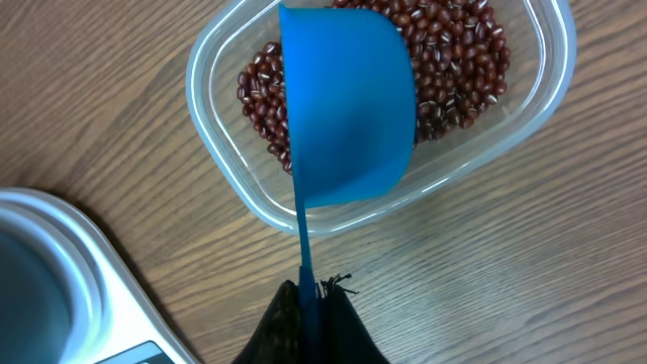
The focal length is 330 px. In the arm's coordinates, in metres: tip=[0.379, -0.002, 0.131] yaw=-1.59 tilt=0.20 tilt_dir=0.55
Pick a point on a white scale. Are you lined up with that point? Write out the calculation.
White scale: pixel (119, 334)
Spot straight below the gripper: (336, 216)
Error right in the image ~ -0.176 m
Error up in the image ~ -0.131 m
Image right, in the arm's axes = (cos(yaw), sin(yaw)) = (cos(-1.59), sin(-1.59)) = (-0.019, -1.000)
Image up, in the arm's axes = (-sin(yaw), cos(yaw)) = (1.000, -0.019)
Move = error right * image right + error up * image up = -0.176 * (-0.019, -1.000) + (-0.131) * (1.000, -0.019) = (-0.128, 0.178) m
Target = tip + move = (0.379, -0.002) + (-0.128, 0.178) = (0.251, 0.176) m
Length of the move = sqrt((-0.128)**2 + 0.178**2) = 0.219 m
Lined up (within 0.02 m)? 0.219 >= 0.02, so no
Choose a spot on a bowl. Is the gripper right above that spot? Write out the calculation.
Bowl: pixel (538, 21)
Spot straight below the gripper: (336, 216)
Error right in the image ~ 0.080 m
Error up in the image ~ 0.088 m
Image right, in the arm's axes = (cos(yaw), sin(yaw)) = (cos(-1.59), sin(-1.59)) = (-0.019, -1.000)
Image up, in the arm's axes = (-sin(yaw), cos(yaw)) = (1.000, -0.019)
Move = error right * image right + error up * image up = 0.080 * (-0.019, -1.000) + 0.088 * (1.000, -0.019) = (0.086, -0.082) m
Target = tip + move = (0.379, -0.002) + (0.086, -0.082) = (0.465, -0.084) m
Length of the move = sqrt(0.086**2 + (-0.082)**2) = 0.119 m
Lined up (within 0.02 m)? 0.119 >= 0.02, so no
